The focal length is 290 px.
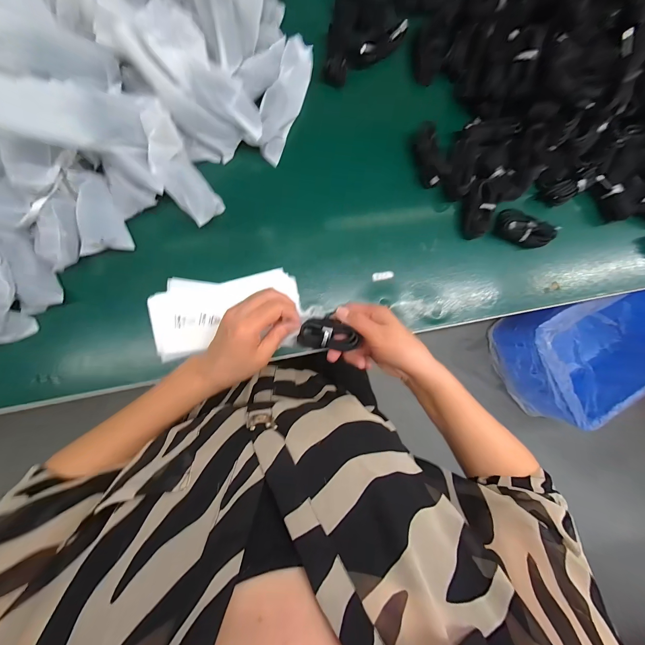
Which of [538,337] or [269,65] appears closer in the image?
[269,65]

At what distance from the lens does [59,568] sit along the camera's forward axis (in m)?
0.17

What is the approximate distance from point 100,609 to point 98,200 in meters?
0.36

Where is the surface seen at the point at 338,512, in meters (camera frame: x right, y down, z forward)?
(0.011, 0.129, 0.196)

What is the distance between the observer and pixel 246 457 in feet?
0.71

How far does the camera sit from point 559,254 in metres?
0.45

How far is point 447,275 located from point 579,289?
21.0 centimetres

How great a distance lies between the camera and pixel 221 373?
11.50 inches

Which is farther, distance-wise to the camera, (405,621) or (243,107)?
(243,107)

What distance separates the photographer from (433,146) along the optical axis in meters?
0.39

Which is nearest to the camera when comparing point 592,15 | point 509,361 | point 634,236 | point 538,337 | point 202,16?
point 202,16

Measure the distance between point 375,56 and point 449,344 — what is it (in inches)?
39.96

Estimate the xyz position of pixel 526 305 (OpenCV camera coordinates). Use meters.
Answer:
(0.301, -0.025, 0.423)

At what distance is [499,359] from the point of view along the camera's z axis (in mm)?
1179

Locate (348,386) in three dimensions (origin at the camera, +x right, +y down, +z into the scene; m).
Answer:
(0.039, 0.097, 0.433)

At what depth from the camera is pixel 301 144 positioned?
0.41 meters

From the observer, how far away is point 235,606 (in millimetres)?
147

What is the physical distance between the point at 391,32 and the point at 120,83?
1.152 feet

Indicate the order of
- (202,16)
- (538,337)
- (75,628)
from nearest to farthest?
1. (75,628)
2. (202,16)
3. (538,337)

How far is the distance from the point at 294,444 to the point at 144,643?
0.12 m

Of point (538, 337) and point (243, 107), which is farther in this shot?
point (538, 337)

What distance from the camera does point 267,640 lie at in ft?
0.45

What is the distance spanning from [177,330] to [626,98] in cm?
64.3
